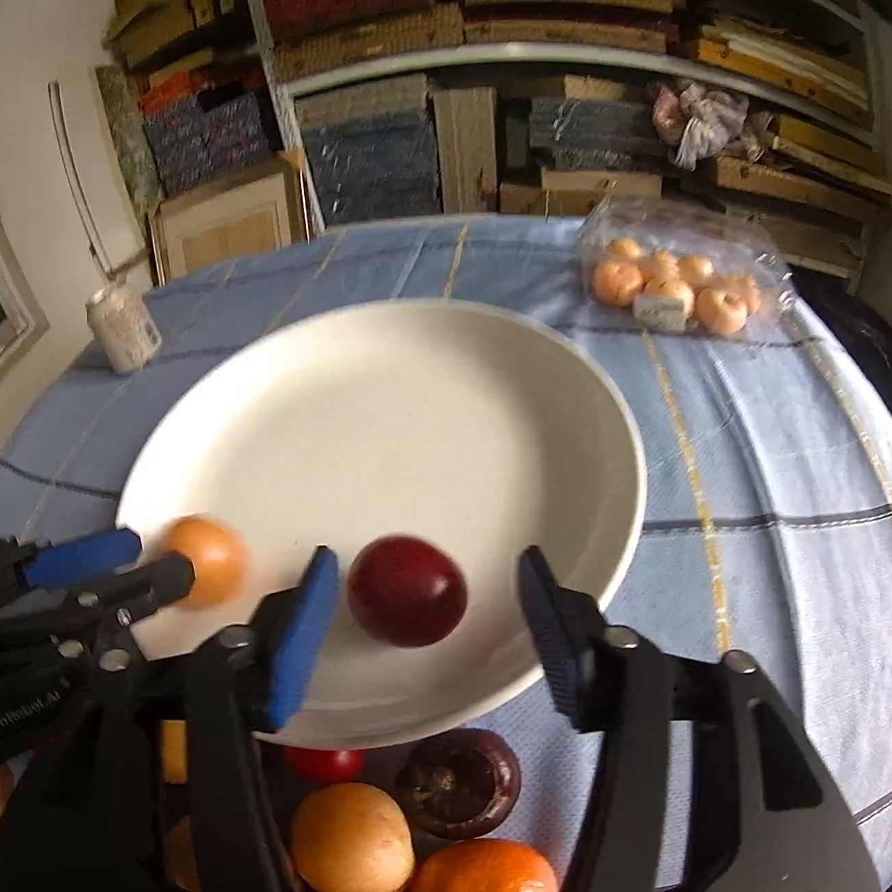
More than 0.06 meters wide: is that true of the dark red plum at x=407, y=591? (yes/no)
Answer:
no
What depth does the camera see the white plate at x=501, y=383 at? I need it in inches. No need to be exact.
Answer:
Roughly 9 inches from the viewpoint.
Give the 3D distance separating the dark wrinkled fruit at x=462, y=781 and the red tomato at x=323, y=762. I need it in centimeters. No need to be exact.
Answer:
Just about 5 centimeters.
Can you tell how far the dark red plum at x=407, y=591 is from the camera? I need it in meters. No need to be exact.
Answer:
0.13 meters from the camera.
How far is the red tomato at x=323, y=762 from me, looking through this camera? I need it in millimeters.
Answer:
About 110 millimeters.
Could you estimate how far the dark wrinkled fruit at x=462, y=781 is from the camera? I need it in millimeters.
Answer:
It's roughly 102 millimeters from the lens.
